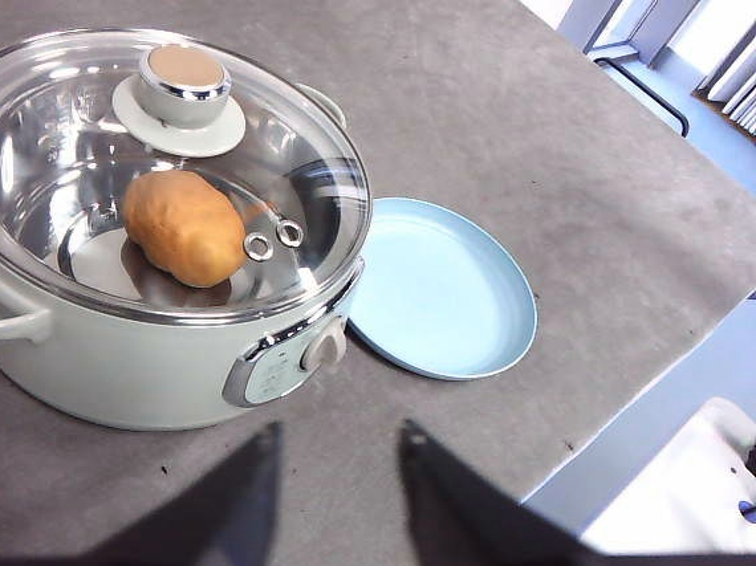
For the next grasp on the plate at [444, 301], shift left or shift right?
right
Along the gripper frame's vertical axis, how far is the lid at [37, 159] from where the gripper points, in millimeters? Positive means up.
32
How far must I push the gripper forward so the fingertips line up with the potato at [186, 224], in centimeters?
25.3
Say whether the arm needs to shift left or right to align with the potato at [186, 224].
left
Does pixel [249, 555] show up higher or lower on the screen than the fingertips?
lower
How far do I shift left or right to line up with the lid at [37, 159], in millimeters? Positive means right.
-191
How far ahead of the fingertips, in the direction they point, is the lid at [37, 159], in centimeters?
27.6
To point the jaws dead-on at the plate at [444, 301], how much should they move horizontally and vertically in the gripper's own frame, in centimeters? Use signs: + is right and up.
(9.4, -10.4)
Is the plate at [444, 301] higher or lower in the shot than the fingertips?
higher
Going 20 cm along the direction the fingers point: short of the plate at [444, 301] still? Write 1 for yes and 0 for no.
1
